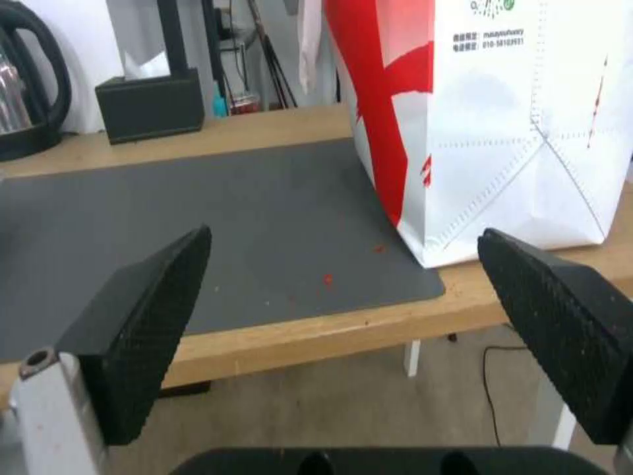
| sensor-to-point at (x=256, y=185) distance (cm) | 50.5 |
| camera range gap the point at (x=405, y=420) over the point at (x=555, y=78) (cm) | 86.5 |
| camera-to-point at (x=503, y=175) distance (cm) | 29.2 |
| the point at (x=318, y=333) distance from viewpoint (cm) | 27.6 |
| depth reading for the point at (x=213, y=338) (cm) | 28.1 |
